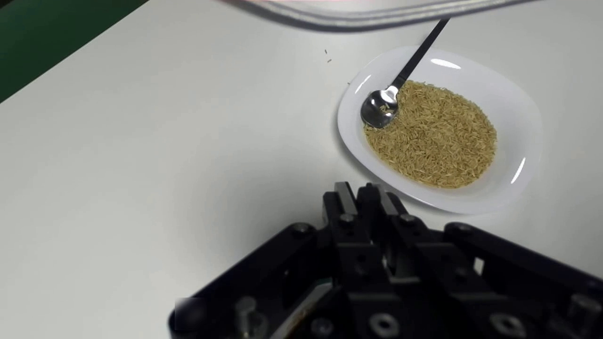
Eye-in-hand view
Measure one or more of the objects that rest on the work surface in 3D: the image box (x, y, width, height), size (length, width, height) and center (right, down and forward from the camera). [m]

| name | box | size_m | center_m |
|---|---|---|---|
| white plate | [338, 46, 205, 168] | [0.214, 0.205, 0.032] | [0.156, -0.051, 0.378] |

